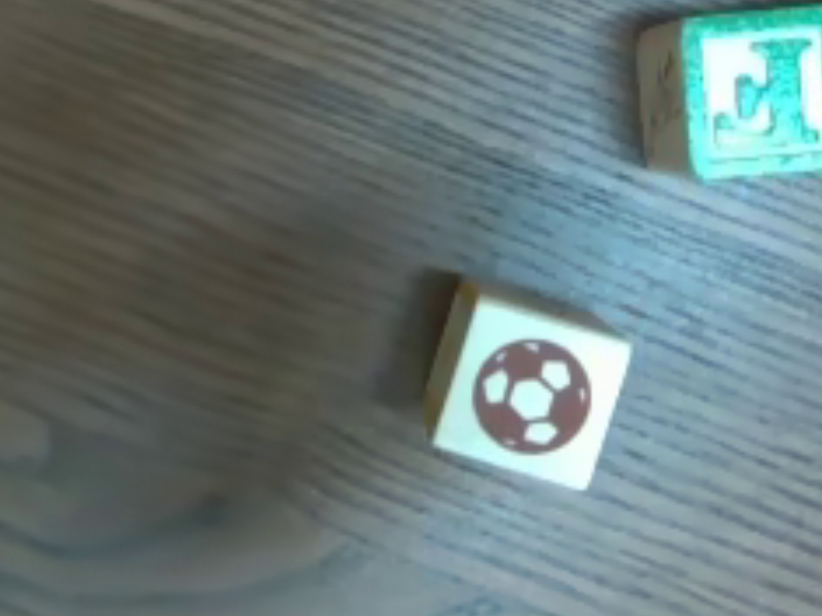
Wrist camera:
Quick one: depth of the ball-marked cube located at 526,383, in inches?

Measured from the camera, the ball-marked cube located at 526,383 is 8.3 inches away.

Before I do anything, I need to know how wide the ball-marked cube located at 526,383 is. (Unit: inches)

Edge to edge, the ball-marked cube located at 526,383 spans 1.3 inches.

